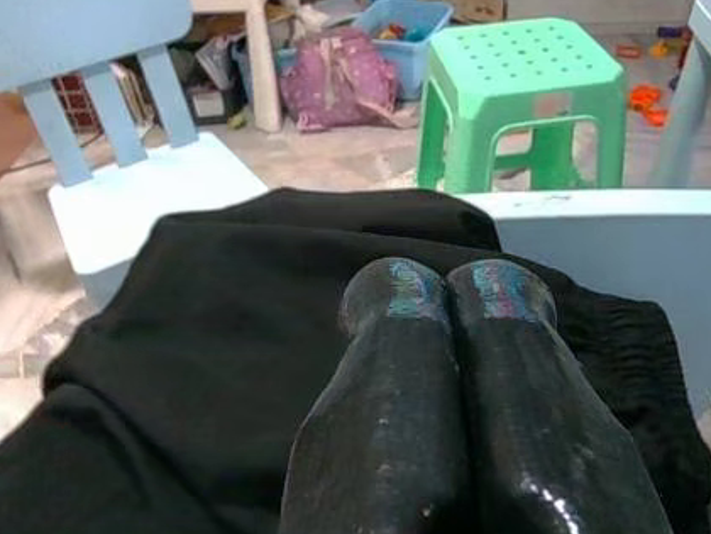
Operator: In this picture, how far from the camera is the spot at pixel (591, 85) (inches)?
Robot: 37.0
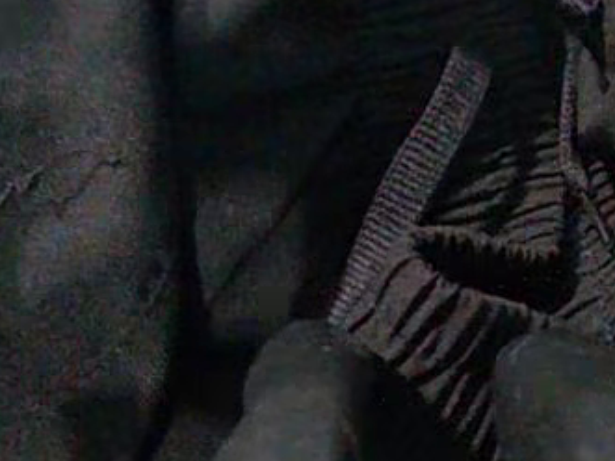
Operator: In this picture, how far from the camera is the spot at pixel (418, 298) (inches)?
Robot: 3.7
